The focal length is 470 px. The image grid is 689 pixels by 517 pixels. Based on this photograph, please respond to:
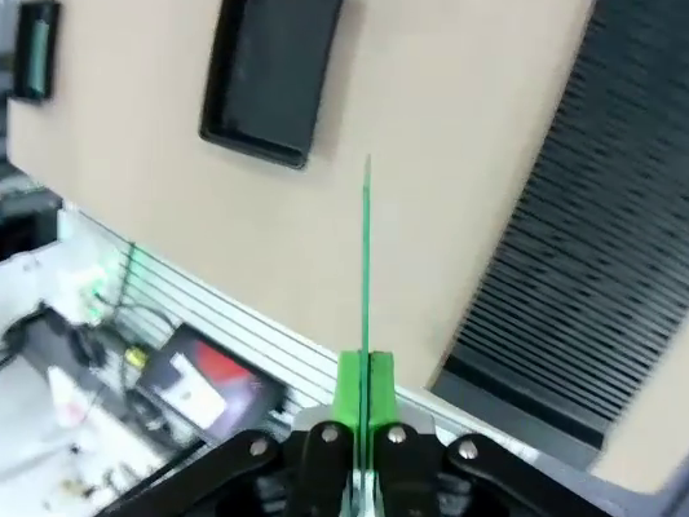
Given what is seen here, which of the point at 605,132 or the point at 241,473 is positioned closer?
the point at 241,473

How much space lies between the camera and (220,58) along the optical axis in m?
0.441

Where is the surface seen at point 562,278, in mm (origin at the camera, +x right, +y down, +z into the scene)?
(183, 17, 358)

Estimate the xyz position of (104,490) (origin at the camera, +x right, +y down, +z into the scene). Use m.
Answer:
(-0.752, 0.720, 1.175)

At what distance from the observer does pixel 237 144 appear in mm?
456

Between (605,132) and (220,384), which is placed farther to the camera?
(220,384)

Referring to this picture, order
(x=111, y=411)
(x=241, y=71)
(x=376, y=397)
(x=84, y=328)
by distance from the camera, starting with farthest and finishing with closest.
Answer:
(x=111, y=411) > (x=84, y=328) > (x=241, y=71) > (x=376, y=397)

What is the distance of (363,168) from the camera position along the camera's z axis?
1.420 ft

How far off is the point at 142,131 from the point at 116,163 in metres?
0.078

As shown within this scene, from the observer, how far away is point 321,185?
459 millimetres

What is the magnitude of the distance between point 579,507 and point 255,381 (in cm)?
72.5

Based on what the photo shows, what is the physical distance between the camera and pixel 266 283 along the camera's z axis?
0.526 m

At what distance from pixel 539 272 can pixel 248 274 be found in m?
0.324

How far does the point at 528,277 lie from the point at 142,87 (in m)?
0.509

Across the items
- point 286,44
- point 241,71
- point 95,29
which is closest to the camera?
point 286,44

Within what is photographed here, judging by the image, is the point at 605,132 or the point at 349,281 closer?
the point at 605,132

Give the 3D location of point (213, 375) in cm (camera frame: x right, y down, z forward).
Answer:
(-22.6, 20.2, 76.1)

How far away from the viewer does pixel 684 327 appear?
1.081ft

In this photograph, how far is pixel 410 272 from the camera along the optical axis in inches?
17.34

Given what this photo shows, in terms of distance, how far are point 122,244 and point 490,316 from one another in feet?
2.377

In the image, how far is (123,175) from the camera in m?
0.594

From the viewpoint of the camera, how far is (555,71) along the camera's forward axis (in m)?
0.331

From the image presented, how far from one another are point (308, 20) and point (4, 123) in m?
1.758
